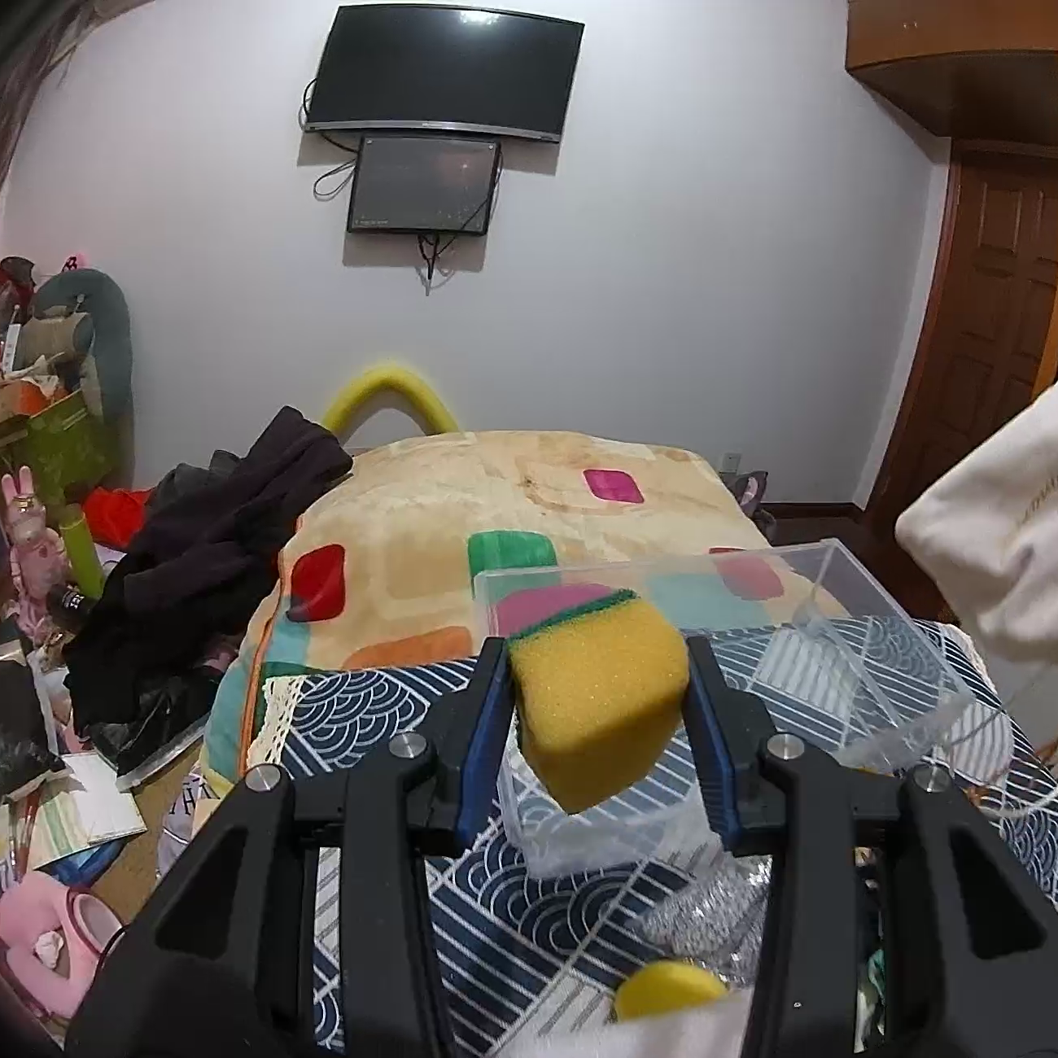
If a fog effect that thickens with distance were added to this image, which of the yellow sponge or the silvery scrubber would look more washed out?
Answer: the silvery scrubber
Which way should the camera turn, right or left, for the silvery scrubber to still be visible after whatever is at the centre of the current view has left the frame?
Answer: right
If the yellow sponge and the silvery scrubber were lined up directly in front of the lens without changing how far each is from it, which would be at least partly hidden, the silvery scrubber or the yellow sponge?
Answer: the silvery scrubber
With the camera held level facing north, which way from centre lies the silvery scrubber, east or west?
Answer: east
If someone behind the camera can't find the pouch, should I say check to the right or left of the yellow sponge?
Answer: right
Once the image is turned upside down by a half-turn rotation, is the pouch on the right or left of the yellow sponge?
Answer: left
